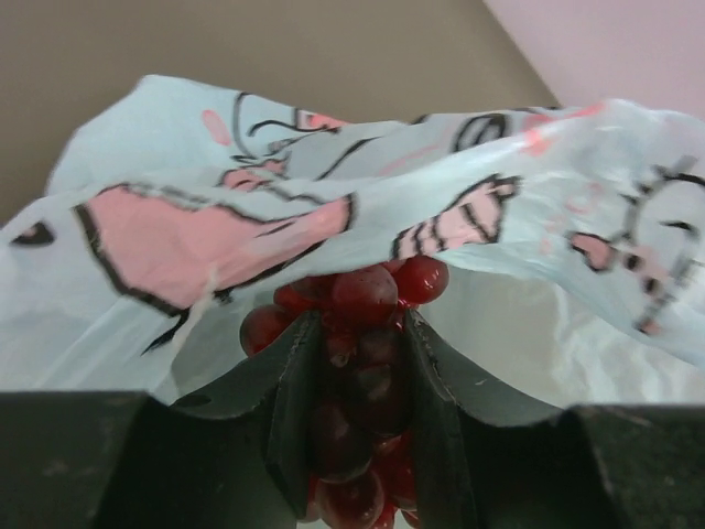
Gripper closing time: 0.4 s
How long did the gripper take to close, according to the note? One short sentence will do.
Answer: The gripper took 0.4 s to close.
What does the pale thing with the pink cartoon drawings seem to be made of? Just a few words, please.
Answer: Thin, crinkly plastic
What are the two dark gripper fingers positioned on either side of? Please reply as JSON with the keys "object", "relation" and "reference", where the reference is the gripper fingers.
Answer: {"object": "red grapes", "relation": "between", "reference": "dark gripper fingers"}
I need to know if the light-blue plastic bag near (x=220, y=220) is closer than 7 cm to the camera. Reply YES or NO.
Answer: NO.
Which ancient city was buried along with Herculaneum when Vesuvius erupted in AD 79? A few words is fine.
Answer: Pompeii
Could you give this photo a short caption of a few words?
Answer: Red grapes and a cartoon-print bag
